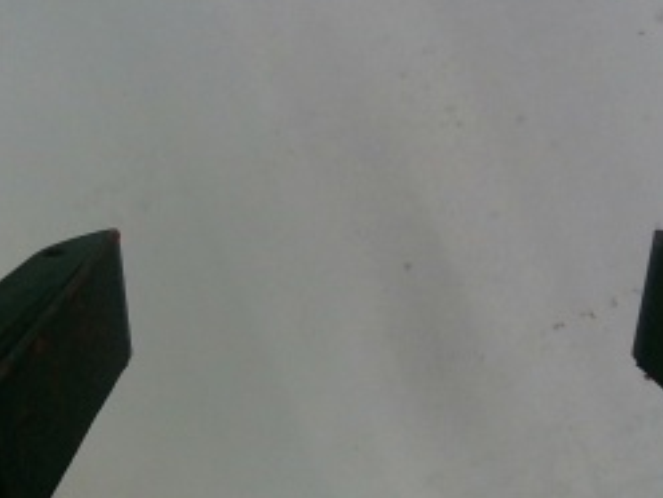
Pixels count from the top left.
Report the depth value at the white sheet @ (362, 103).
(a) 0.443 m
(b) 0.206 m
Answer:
b
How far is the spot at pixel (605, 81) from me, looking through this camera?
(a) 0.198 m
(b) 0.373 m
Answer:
a
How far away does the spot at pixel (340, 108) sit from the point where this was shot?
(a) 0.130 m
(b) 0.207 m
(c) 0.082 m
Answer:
b
